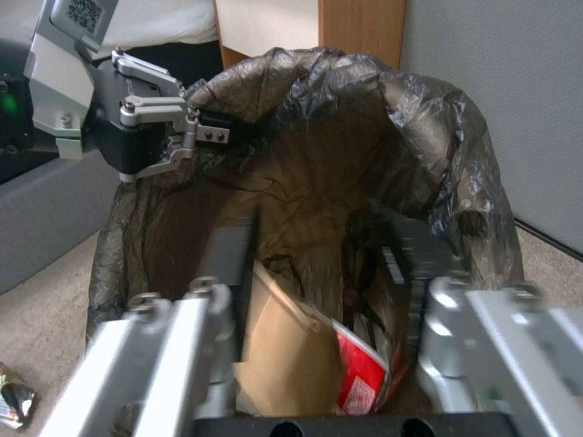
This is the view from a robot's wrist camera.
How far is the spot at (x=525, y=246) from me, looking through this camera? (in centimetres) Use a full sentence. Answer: The camera sees the spot at (x=525, y=246) at a depth of 66 cm.
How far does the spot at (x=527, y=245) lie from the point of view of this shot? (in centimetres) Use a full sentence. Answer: In camera coordinates, the spot at (x=527, y=245) has a depth of 66 cm.
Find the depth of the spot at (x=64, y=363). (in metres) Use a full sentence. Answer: Looking through the camera, the spot at (x=64, y=363) is about 0.58 m away.
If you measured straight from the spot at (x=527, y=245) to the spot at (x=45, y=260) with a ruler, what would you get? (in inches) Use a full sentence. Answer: The 3D distance between the spot at (x=527, y=245) and the spot at (x=45, y=260) comes to 46 in.
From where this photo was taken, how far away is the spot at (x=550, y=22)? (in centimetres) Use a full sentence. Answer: The estimated depth of the spot at (x=550, y=22) from the camera is 53 cm.
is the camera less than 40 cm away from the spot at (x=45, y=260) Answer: no
